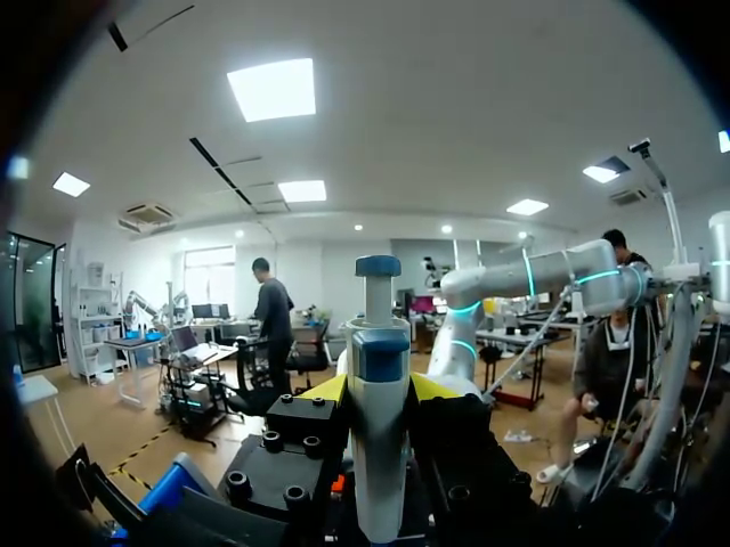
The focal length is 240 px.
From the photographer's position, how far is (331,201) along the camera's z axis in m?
3.459

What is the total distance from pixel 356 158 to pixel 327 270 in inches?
126.58

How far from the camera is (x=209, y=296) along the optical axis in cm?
477.8

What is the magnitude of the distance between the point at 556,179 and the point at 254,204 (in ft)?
14.334

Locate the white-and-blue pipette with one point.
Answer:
[376,456]

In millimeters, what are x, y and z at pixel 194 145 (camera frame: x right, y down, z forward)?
(-1658, -1278, 1451)

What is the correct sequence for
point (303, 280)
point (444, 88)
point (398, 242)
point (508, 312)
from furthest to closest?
point (398, 242) > point (303, 280) > point (508, 312) > point (444, 88)

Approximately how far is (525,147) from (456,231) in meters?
3.283

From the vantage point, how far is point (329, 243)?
530.9 centimetres

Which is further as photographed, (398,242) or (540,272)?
(398,242)

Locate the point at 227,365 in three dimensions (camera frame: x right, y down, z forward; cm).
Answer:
(-266.5, 143.2, 357.5)

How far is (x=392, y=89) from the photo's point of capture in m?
1.328

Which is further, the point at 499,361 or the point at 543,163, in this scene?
the point at 499,361

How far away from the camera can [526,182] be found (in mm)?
2708

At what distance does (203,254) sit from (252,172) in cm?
391.5

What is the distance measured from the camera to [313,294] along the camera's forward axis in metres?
5.130

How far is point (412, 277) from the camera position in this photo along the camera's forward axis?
222.75 inches

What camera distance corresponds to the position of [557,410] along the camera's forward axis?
1.624 meters
